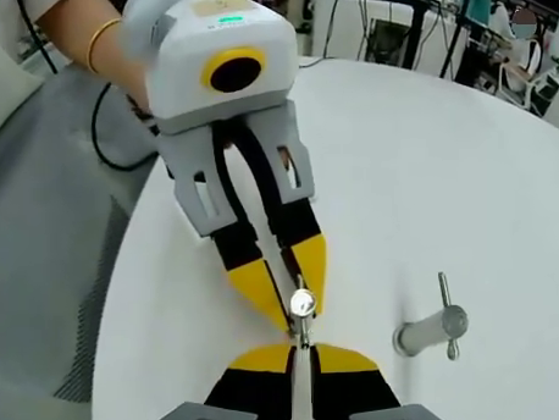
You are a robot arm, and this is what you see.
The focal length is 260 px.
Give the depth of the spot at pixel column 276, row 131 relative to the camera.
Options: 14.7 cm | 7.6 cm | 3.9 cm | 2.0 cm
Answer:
14.7 cm
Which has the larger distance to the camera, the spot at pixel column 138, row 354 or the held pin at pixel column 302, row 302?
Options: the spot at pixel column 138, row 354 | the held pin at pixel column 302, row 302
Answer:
the spot at pixel column 138, row 354
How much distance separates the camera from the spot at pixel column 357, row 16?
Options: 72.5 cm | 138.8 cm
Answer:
138.8 cm
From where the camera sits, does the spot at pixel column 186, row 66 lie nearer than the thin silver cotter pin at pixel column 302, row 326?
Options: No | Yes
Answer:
Yes
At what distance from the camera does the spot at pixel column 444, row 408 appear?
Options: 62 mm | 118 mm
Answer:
118 mm
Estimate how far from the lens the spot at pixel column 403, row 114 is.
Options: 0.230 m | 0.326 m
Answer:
0.326 m
